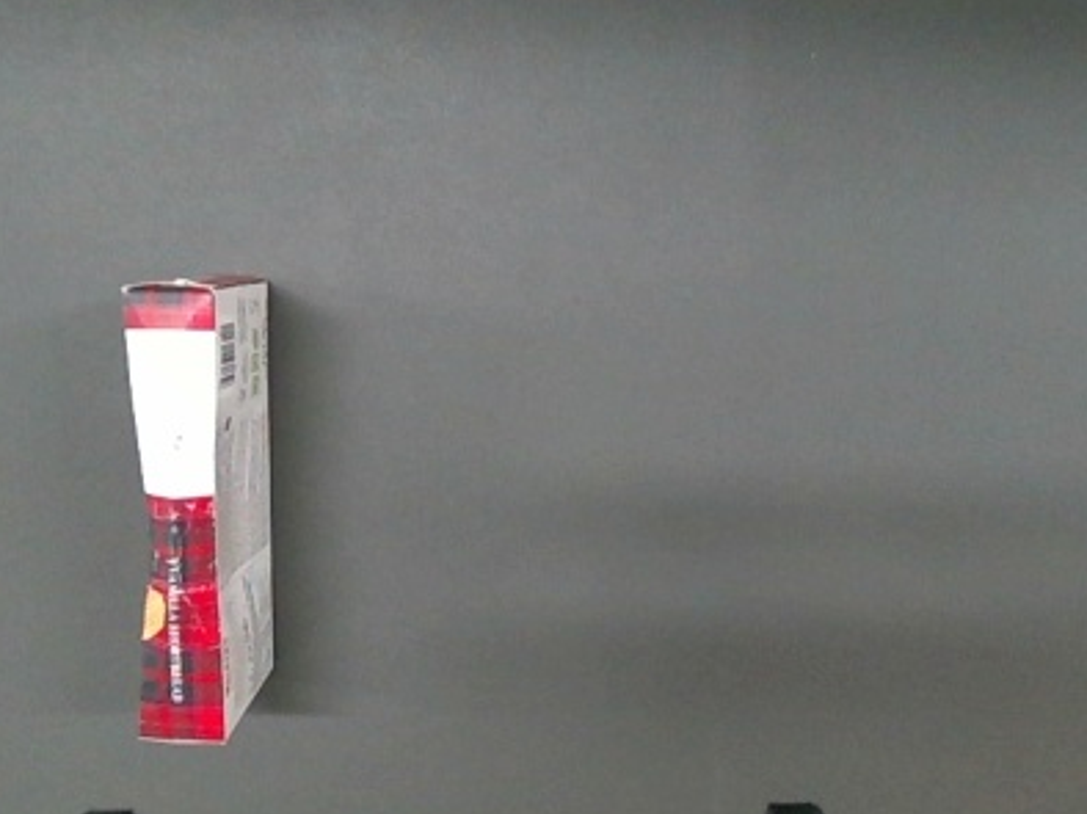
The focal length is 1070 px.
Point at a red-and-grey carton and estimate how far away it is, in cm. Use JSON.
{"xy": [197, 503], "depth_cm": 44.2}
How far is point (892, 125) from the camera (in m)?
0.511
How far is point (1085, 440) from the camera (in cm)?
54.1
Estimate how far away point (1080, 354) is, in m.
0.533
